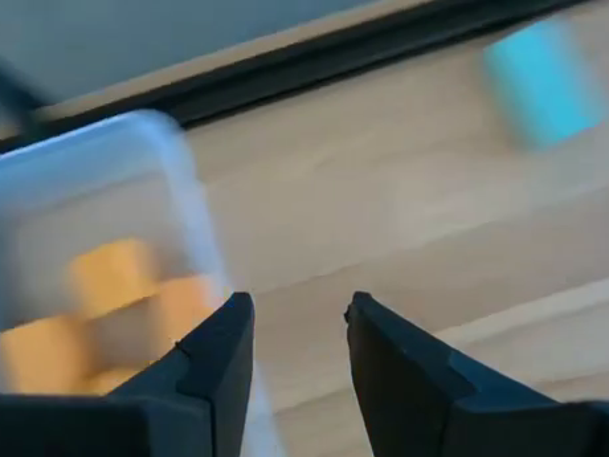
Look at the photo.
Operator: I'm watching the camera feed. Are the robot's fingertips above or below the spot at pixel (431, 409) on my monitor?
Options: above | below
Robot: above
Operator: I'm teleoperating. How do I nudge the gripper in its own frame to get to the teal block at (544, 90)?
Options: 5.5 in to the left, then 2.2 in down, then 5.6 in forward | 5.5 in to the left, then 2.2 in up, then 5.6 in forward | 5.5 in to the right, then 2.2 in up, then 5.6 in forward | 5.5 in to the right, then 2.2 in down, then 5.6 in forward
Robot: 5.5 in to the right, then 2.2 in up, then 5.6 in forward
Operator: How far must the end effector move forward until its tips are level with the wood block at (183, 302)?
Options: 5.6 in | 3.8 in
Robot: 3.8 in
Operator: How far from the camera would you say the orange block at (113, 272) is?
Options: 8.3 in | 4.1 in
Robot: 8.3 in
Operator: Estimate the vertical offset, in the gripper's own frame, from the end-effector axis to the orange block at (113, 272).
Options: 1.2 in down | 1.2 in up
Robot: 1.2 in down
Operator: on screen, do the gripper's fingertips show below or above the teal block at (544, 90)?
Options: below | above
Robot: below
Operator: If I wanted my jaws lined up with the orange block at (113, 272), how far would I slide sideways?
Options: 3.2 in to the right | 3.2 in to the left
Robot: 3.2 in to the left
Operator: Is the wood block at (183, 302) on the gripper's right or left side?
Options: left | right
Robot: left
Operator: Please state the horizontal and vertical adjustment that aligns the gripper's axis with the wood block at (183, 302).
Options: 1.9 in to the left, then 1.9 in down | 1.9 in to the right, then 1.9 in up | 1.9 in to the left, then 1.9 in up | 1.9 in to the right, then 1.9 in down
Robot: 1.9 in to the left, then 1.9 in down
